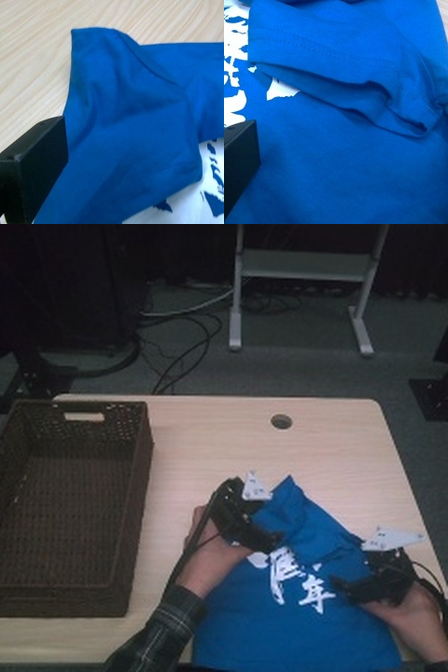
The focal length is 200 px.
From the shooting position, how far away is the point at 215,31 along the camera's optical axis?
8.79 inches

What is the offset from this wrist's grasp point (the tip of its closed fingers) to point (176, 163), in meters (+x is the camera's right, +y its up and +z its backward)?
(0.021, -0.027, -0.021)

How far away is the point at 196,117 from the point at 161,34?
11.5 centimetres

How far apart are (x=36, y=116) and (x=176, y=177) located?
0.414ft

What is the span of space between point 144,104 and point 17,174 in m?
0.107

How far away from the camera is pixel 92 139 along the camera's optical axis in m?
0.156

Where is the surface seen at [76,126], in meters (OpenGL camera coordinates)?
(-0.028, -0.011, -0.163)

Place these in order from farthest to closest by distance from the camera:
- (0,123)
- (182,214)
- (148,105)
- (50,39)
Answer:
(50,39) → (0,123) → (148,105) → (182,214)

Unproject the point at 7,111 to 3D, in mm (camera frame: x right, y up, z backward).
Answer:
(-90, 0, -188)

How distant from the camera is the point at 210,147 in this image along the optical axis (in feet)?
0.496

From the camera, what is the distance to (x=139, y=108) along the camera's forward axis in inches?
6.08

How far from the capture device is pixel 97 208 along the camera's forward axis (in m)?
0.134

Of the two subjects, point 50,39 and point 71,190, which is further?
point 50,39

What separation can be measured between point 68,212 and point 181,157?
0.275ft

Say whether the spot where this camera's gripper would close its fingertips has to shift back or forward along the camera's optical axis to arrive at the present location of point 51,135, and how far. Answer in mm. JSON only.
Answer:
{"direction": "back", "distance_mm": 27}

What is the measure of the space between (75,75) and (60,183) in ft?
0.287

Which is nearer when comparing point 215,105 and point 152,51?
point 215,105

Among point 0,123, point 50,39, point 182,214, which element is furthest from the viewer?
point 50,39

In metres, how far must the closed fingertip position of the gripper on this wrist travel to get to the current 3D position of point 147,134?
0.036

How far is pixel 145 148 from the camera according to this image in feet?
0.466

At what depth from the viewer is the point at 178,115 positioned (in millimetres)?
147

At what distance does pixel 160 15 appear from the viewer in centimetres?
24.5

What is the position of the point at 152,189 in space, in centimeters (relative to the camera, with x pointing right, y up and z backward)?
(2.7, -5.0, -13.0)

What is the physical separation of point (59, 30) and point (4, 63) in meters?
0.071

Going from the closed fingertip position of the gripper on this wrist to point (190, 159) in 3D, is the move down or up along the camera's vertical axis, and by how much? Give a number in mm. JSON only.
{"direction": "down", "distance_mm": 24}

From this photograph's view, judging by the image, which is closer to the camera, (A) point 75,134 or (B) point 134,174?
(B) point 134,174

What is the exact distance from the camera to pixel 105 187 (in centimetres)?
13.8
